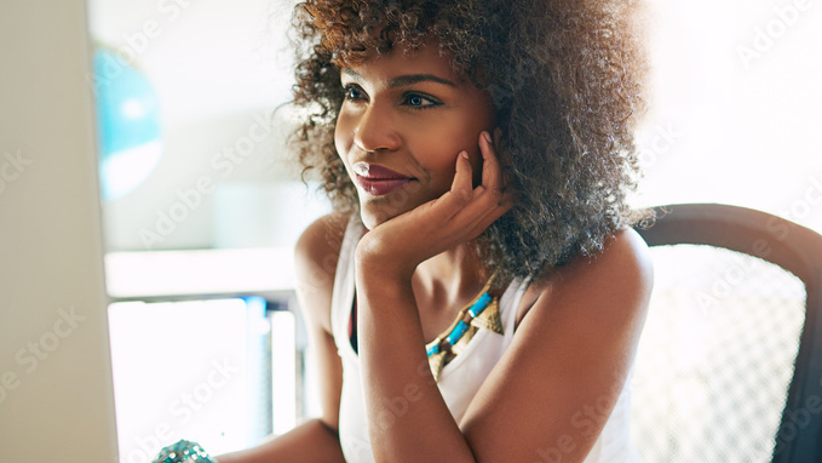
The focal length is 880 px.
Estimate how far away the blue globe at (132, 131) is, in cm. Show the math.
Edges: (101, 44), (110, 200)
Real size ≈ 34.8 cm
Apparent size = sqrt((110 - 101)^2 + (200 - 44)^2) = 156 px
Distance = focal length * real size / apparent size = 880 * 34.8 / 156 = 196.3 cm
